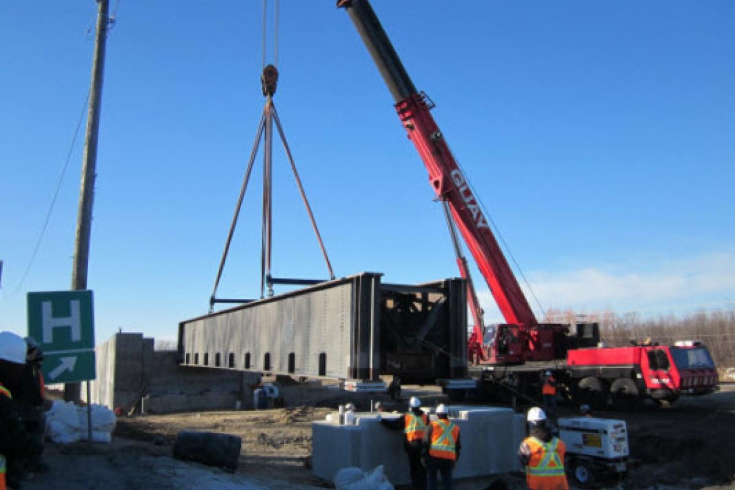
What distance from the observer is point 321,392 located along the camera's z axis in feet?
86.9

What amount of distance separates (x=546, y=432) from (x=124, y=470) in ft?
15.3

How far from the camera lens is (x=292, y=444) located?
14695 millimetres

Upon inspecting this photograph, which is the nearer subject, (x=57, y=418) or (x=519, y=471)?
(x=57, y=418)

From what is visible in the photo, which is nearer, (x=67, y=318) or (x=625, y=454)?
(x=67, y=318)

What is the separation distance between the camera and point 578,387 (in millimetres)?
18828

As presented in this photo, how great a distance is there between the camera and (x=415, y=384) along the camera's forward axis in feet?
37.7

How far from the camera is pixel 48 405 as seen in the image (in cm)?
1450

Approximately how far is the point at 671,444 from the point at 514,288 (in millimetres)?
6746

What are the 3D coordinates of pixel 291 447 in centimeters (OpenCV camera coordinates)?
(-180, 483, 1434)

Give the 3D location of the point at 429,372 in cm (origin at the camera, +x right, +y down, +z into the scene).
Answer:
(116, 239, 1129)

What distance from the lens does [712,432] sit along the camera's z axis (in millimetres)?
14156

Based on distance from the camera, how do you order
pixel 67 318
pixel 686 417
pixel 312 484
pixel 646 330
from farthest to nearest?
pixel 646 330 → pixel 686 417 → pixel 312 484 → pixel 67 318

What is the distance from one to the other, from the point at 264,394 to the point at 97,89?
1539cm

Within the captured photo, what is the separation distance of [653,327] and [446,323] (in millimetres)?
39378

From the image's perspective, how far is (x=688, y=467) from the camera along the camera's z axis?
1301 cm

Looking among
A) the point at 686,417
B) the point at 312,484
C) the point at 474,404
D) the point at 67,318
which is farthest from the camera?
the point at 474,404

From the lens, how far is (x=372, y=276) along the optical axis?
33.6ft

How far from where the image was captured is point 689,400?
20.7m

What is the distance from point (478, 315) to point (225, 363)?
8.92 metres

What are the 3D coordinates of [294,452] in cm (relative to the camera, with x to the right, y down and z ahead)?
(-165, 470, 1359)

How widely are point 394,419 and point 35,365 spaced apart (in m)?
6.08
